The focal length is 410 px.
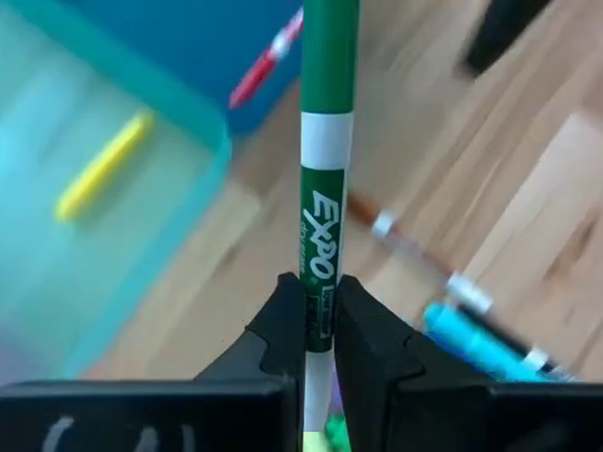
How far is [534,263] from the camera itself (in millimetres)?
262

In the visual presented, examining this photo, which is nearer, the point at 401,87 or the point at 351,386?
the point at 351,386

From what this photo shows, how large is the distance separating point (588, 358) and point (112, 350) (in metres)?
0.30

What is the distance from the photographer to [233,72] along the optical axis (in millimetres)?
270

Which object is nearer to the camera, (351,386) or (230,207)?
(351,386)

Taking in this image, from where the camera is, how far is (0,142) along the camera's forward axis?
0.862 feet

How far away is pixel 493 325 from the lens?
25.4 cm

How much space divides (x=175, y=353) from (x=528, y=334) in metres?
0.22

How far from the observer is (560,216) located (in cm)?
26.6

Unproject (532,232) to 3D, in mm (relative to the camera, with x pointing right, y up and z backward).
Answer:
(147, -4, -264)

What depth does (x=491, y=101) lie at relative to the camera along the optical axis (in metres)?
0.27

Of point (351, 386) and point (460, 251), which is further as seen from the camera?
point (460, 251)

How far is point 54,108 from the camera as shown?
266 millimetres

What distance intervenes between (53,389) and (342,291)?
0.227 ft

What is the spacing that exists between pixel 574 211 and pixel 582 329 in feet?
0.24

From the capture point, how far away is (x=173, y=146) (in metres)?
0.26

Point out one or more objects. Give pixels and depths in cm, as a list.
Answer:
- yellow marker (106, 166): 25.2 cm
- green marker (324, 165): 8.3 cm
- red marker (268, 60): 26.6 cm

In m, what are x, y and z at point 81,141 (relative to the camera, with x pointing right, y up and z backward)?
(-0.147, 0.056, -0.264)
